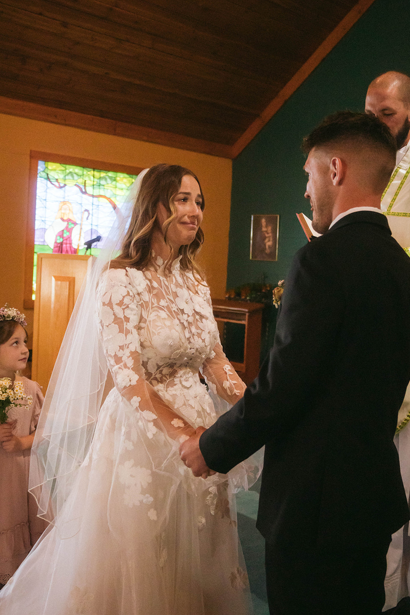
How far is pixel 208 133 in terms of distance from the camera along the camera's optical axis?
7976 mm

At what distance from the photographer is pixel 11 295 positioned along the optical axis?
664 cm

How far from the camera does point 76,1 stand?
543 cm

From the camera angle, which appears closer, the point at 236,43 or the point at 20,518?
the point at 20,518

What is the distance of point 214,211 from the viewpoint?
27.5 ft

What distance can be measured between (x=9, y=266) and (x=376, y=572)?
237 inches

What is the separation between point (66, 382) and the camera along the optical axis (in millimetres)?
2080

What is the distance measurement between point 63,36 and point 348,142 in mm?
5341

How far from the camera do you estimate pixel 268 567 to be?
1.44 m

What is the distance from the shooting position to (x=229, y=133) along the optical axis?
8138mm

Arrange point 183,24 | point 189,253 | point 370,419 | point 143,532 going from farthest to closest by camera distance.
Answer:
point 183,24, point 189,253, point 143,532, point 370,419

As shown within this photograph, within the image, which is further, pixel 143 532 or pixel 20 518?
pixel 20 518

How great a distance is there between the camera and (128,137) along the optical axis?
7.37 meters

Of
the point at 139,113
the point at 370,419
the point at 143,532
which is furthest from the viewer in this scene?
the point at 139,113

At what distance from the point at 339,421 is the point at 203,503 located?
0.78 metres

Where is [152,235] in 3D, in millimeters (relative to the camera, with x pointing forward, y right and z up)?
(2066, -198, 270)

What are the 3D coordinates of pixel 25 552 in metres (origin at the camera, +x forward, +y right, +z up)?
(2.58, -0.85, -1.15)

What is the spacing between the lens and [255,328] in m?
7.07

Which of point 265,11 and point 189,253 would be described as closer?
point 189,253

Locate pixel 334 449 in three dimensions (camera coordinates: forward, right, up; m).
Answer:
(1.31, 0.31, -0.34)

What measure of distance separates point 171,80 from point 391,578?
6.13 meters

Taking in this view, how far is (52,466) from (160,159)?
250 inches

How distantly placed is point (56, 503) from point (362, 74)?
6.39 metres
